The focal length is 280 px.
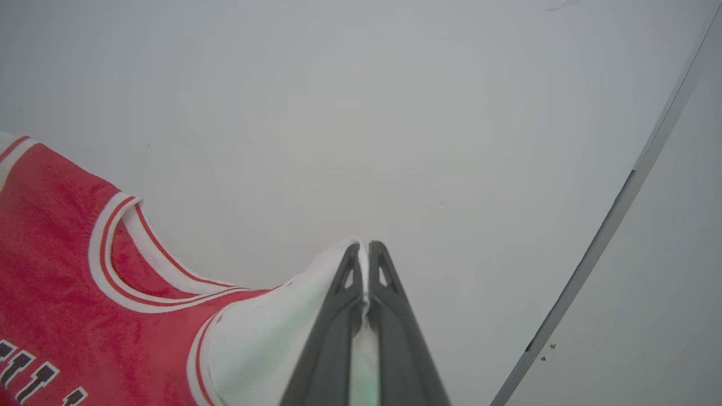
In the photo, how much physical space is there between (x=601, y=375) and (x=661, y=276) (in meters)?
0.233

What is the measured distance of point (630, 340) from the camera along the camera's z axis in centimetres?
47.3

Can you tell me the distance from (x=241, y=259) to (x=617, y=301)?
640 millimetres

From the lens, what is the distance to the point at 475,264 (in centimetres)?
43.1

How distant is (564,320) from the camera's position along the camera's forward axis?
0.490m

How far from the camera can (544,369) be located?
53.4 cm

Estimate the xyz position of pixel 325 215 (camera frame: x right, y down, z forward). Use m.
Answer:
(-0.052, 0.021, 0.438)

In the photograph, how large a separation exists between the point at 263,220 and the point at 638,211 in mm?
575

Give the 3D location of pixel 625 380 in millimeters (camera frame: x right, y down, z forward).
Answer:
(515, 345, 500)

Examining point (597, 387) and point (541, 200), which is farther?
point (597, 387)

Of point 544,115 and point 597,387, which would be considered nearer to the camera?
point 544,115

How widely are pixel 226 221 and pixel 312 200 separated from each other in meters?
0.148

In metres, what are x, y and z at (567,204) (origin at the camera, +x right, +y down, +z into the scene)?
(0.294, 0.004, 0.385)

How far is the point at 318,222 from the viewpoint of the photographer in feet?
1.447

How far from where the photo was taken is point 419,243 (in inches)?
17.18

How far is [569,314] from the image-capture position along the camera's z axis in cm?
48.3

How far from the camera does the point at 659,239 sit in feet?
1.333

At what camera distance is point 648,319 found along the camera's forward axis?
0.453m

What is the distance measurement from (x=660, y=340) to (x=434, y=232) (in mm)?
471

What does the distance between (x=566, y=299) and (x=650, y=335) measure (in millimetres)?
170

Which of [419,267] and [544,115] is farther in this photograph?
[419,267]
